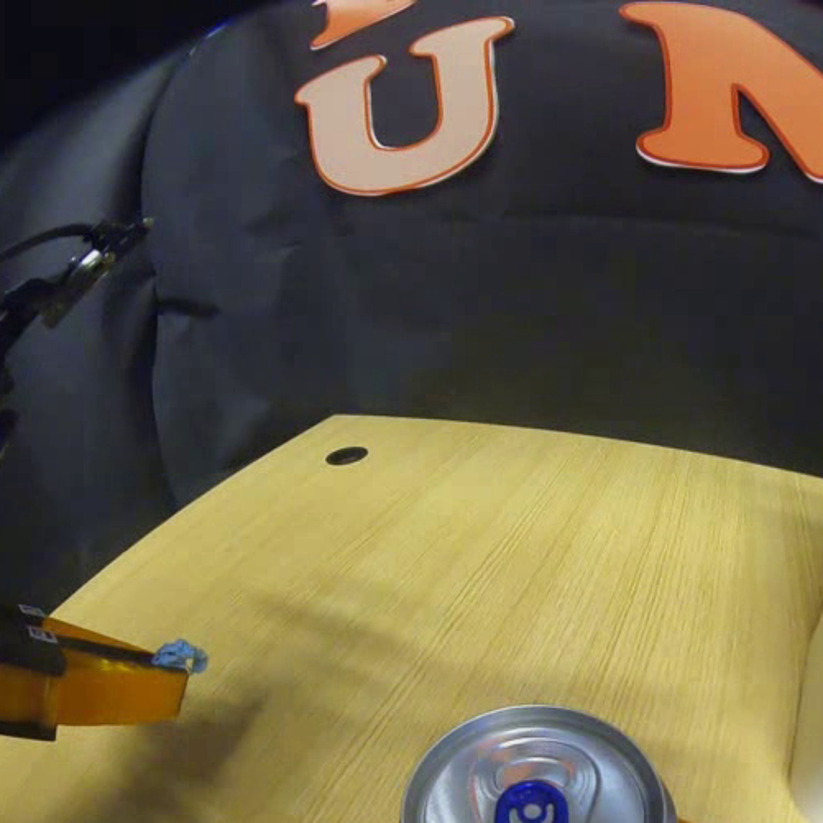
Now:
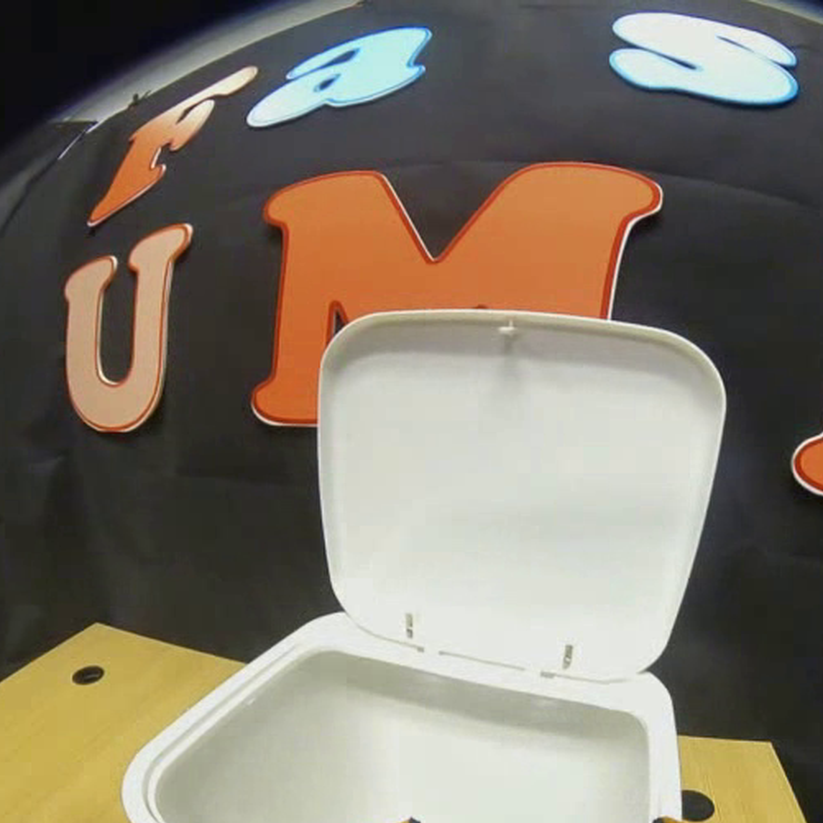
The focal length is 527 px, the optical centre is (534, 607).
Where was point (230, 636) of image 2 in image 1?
[557, 391]
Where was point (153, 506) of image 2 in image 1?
[461, 259]
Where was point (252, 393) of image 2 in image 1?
[637, 139]
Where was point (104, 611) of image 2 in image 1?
[345, 402]
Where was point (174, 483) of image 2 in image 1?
[503, 229]
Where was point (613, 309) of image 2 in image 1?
out of view
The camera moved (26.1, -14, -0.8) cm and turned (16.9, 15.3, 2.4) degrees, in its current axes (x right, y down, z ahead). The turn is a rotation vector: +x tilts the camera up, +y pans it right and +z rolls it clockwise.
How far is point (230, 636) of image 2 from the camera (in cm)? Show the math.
In image 1: (557, 391)
Lens distortion: too large to triangulate
Depth by eye ≈ 64.2 cm
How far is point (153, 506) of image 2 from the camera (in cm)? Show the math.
In image 1: (461, 259)
Lens distortion: too large to triangulate
Depth by eye ≈ 54.6 cm
